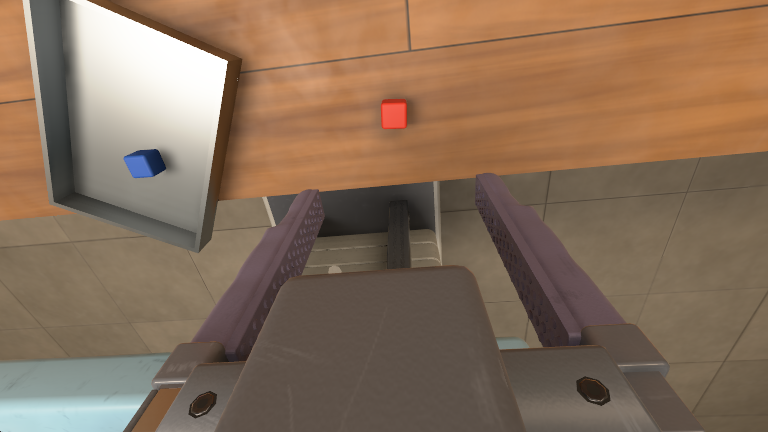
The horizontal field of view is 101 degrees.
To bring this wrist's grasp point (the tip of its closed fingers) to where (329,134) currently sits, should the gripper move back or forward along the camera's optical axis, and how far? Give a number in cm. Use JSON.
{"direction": "forward", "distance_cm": 16.0}

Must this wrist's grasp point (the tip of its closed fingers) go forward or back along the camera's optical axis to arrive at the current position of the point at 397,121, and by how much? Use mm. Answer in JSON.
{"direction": "forward", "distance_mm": 127}

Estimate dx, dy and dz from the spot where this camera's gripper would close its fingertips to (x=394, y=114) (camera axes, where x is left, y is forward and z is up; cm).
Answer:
(-0.3, 12.4, 8.3)

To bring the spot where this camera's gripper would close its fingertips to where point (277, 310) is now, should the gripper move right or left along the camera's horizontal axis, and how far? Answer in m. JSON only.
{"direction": "left", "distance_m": 0.022}

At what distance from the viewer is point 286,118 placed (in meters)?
0.322

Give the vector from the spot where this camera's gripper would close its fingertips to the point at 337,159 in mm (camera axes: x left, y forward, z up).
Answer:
(57, 173, 50)

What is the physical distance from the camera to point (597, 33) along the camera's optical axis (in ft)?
0.904

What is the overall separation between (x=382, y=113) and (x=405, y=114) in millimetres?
21

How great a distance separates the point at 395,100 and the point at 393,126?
24 mm

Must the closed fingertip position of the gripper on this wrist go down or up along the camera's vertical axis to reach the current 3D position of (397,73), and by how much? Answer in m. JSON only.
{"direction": "up", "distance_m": 0.122}

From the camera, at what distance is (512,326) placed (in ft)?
5.080

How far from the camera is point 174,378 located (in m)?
0.072

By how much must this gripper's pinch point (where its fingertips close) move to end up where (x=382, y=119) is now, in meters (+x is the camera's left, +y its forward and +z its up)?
(0.008, 0.127, 0.079)

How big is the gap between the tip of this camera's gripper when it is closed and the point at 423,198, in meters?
0.821

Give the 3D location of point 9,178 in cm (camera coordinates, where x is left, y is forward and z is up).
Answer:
(43.2, 36.7, 4.3)

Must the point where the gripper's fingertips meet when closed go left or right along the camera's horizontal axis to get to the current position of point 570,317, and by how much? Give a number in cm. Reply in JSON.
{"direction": "right", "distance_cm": 3.9}

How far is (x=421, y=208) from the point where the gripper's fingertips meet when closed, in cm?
83.7

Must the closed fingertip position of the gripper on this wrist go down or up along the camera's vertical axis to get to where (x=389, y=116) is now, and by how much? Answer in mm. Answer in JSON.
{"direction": "up", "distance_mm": 81}

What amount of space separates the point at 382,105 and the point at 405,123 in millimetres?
27

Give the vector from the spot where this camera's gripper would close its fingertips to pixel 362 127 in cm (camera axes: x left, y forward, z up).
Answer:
(2.9, 15.5, 7.9)
